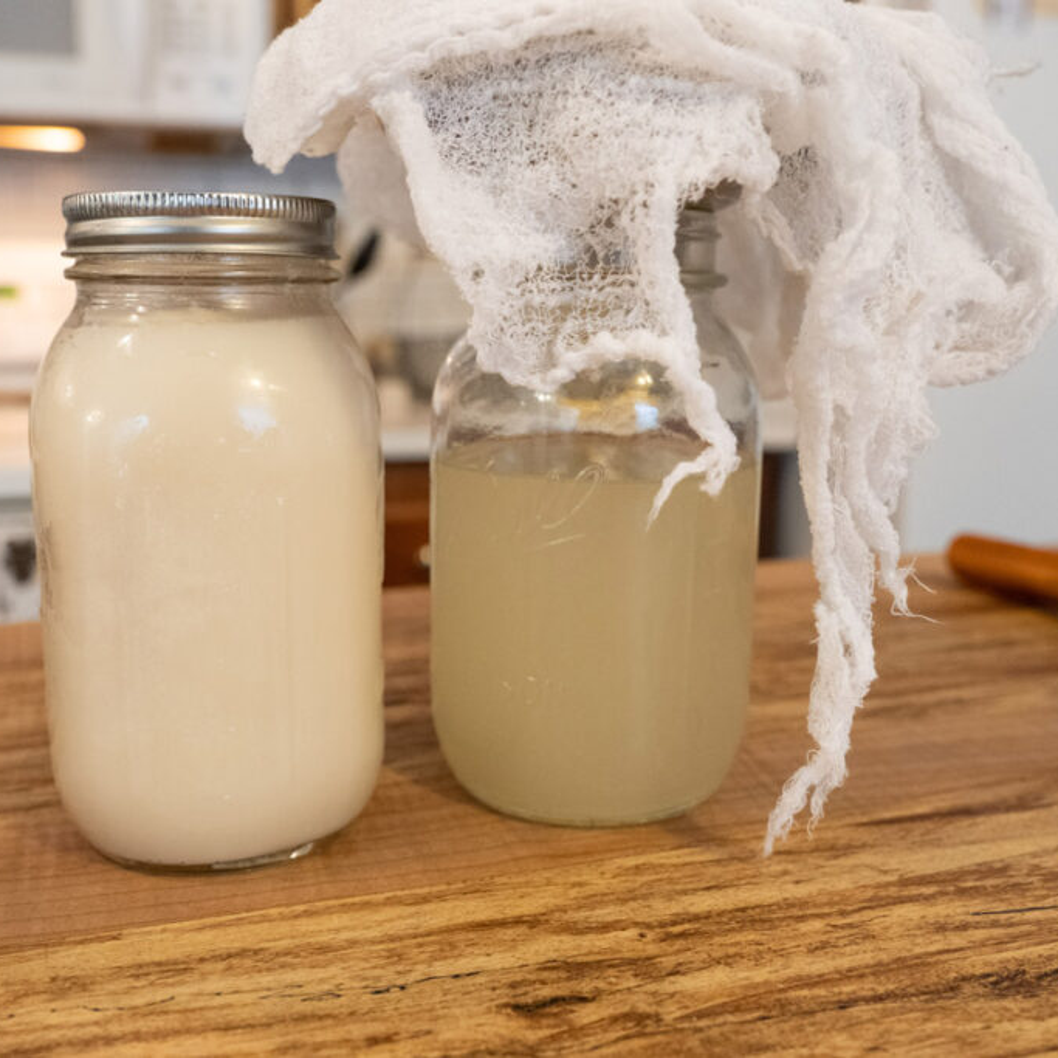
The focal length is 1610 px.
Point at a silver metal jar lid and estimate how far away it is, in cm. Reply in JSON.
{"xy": [197, 222], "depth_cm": 40.9}
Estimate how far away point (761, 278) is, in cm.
50.5
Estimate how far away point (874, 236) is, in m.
0.39
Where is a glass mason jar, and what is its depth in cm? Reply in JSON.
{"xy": [206, 535], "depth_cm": 42.1}
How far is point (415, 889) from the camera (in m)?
0.43
